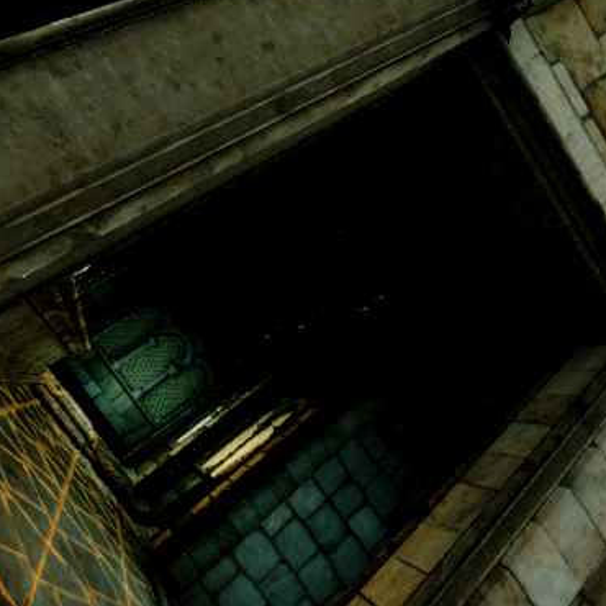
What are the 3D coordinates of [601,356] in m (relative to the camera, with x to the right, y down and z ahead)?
(2.32, 0.41, 3.85)

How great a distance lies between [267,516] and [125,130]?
17.8ft

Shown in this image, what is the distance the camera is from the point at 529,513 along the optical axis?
3089mm

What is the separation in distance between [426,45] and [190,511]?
596cm

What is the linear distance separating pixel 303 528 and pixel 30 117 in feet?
19.0

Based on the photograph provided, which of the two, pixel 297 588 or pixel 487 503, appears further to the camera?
pixel 297 588

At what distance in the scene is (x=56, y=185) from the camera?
2.15m

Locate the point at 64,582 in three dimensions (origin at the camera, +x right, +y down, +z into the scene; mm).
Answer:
(-1295, 1541, 3072)

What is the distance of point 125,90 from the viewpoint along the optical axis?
7.45ft

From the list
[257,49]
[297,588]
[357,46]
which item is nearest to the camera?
[257,49]

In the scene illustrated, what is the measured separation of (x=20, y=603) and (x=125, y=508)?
20.1 ft

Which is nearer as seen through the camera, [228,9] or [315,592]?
[228,9]

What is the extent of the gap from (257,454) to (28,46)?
5.78m

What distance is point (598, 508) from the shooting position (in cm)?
316

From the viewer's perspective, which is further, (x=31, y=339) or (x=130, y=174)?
(x=31, y=339)

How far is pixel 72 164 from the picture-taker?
2162mm

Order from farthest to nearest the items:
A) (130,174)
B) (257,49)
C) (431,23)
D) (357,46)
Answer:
1. (431,23)
2. (357,46)
3. (257,49)
4. (130,174)

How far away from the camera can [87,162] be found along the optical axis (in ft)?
7.15

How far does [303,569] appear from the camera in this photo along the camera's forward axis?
653 centimetres

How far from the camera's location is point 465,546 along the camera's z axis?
2989 mm

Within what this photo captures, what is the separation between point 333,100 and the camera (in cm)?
282

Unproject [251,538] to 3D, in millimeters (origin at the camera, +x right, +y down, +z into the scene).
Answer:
(-571, 2781, 6364)

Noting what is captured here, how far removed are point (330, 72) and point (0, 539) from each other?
2.81 metres
